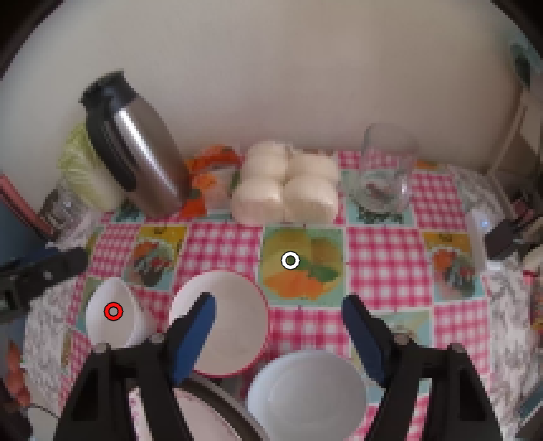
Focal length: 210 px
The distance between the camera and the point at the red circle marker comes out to 24.6 centimetres.
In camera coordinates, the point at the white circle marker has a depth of 27.8 centimetres.
